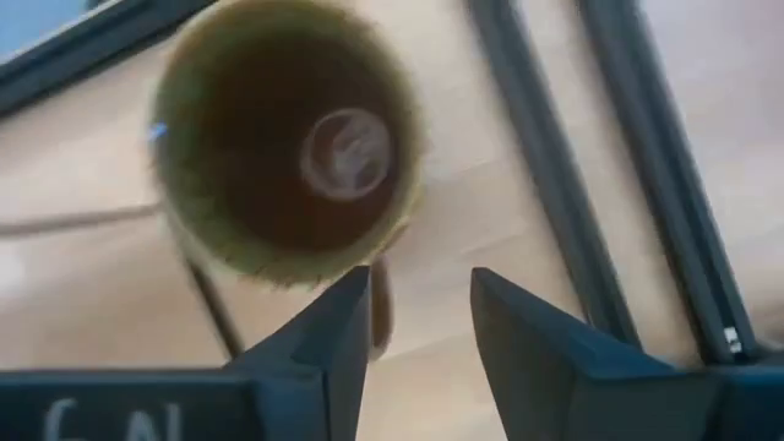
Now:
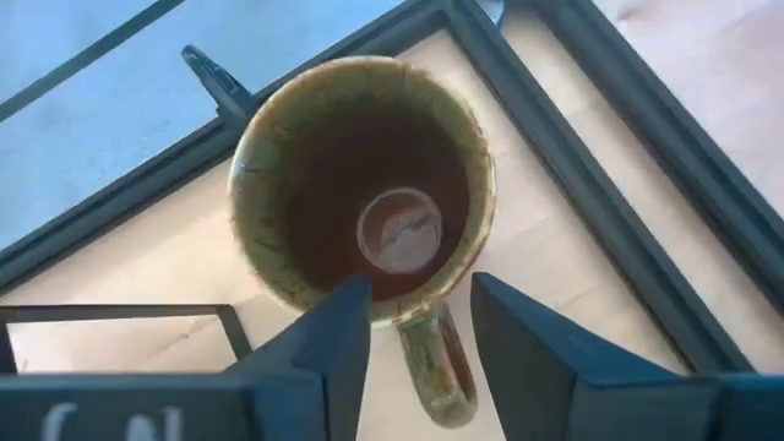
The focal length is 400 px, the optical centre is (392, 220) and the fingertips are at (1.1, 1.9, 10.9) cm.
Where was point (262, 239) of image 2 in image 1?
[187, 185]
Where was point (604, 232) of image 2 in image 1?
[544, 187]
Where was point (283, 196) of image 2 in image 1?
[208, 133]
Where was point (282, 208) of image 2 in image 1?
[208, 145]
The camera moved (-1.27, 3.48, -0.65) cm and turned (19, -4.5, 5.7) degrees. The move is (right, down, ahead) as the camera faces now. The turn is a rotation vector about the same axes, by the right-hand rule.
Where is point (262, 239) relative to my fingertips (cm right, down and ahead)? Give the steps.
Match in image 1: (187, 185)
Lens distortion: small
Without the rotation = (187, 185) rotated by (-19, 4.5, -5.7) degrees = (223, 338)
Disparity in y = 338 - 239 = 99 px
Pixels from centre = 338 - 220 = 118 px
Depth = (focal length * move down - pixels from centre * move ahead) / disparity = (400 * 3.48 - 118 * (-0.65)) / 99 = (1392 - (-76.7)) / 99 = 1468.7 / 99 = 14.8 cm
Right of the camera = (x - centre x) * depth / focal length = (262 - 392) * 14.8 / 400 = -4.8 cm
Down from the camera = (y - centre y) * depth / focal length = (239 - 220) * 14.8 / 400 = 0.7 cm
Offset = (right, down, depth) - fingertips = (-4.8, 0.7, 14.8) - (1.1, 1.9, 10.9) = (-5.9, -1.2, 3.9) cm
Is that point where the fingertips would close? no
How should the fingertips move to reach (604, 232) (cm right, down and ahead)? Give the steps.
Match in image 1: (544, 187)
Lens distortion: small
Without the rotation = (544, 187) rotated by (-19, 4.5, -5.7) degrees = (588, 305)
Disparity in y = 305 - 232 = 73 px
Pixels from centre = 305 - 220 = 85 px
Depth = (focal length * move down - pixels from centre * move ahead) / disparity = (400 * 3.48 - 85 * (-0.65)) / 73 = (1392 - (-55.25)) / 73 = 1447.25 / 73 = 19.8 cm
Right of the camera = (x - centre x) * depth / focal length = (604 - 392) * 19.8 / 400 = 10.5 cm
Down from the camera = (y - centre y) * depth / focal length = (232 - 220) * 19.8 / 400 = 0.6 cm
Offset = (right, down, depth) - fingertips = (10.5, 0.6, 19.8) - (1.1, 1.9, 10.9) = (9.4, -1.3, 8.9) cm
Is that point where the fingertips would close? no
